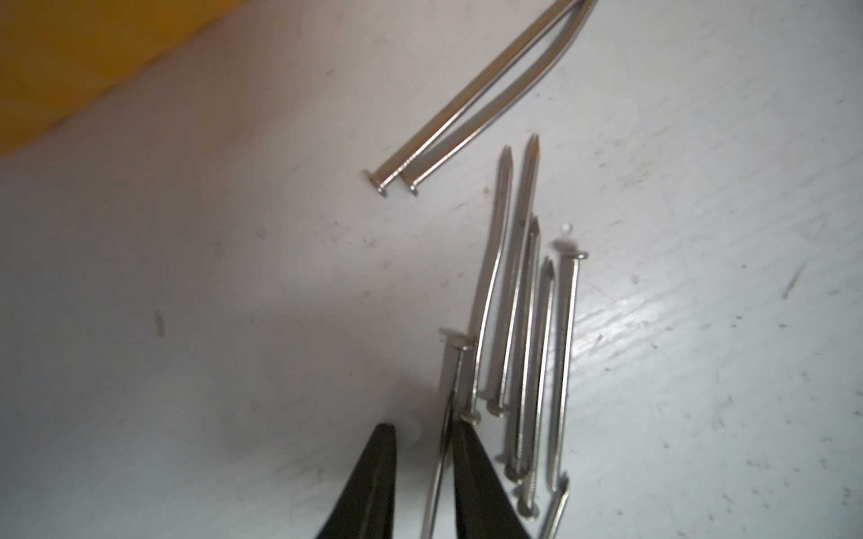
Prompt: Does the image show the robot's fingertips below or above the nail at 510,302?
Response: below

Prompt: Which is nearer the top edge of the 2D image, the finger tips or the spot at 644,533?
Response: the finger tips

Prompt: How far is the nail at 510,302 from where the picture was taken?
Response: 85 mm

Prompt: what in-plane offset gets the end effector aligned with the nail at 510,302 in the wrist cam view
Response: 23 mm right / 41 mm up

